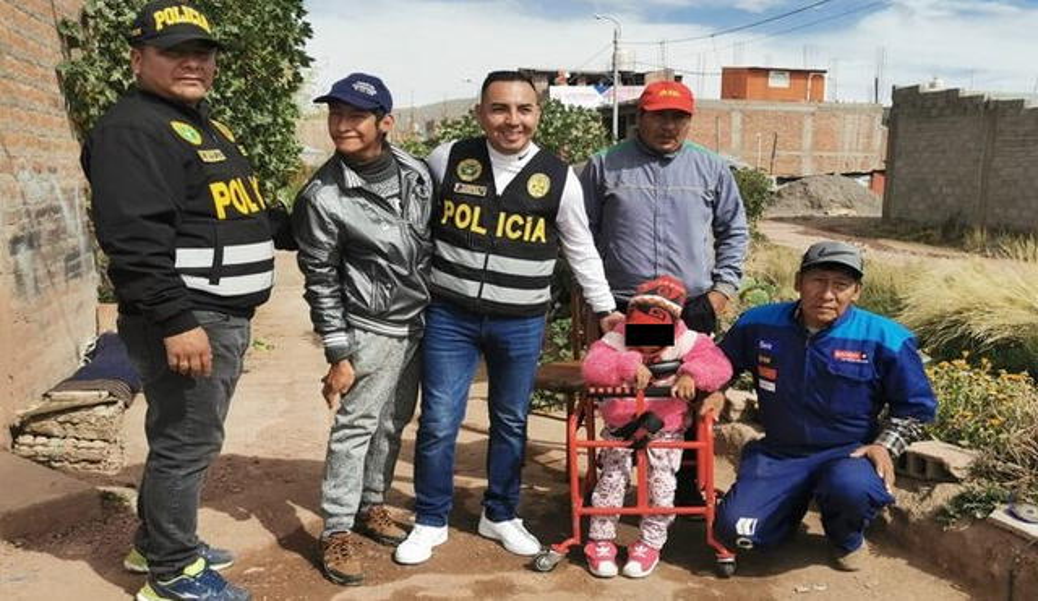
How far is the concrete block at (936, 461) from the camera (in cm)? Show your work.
Endpoints: (900, 455), (969, 469)
Physical span ≈ 30.9 cm
Span in the image = √((969 − 900)² + (469 − 455)²) = 70 px
Focal length ≈ 840 px
Depth = focal length × physical span ÷ span in the image = 840 × 30.9 ÷ 70 = 370.8 cm
